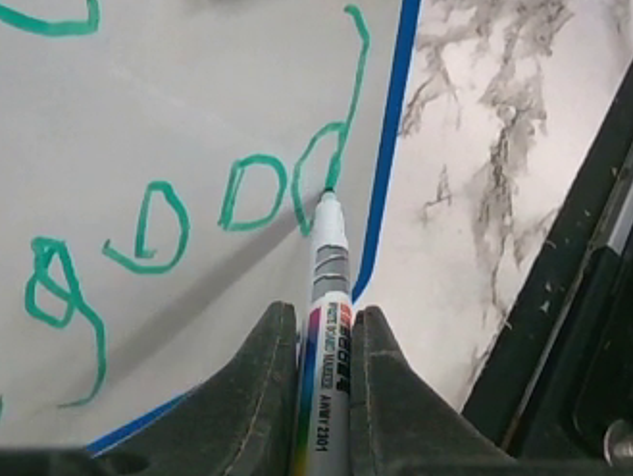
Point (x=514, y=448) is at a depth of 13.1 inches.
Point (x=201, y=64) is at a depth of 6.3 inches.
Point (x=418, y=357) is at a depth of 12.5 inches.
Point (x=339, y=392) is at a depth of 4.8 inches.
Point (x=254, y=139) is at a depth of 7.2 inches.
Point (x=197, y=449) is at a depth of 3.2 inches.
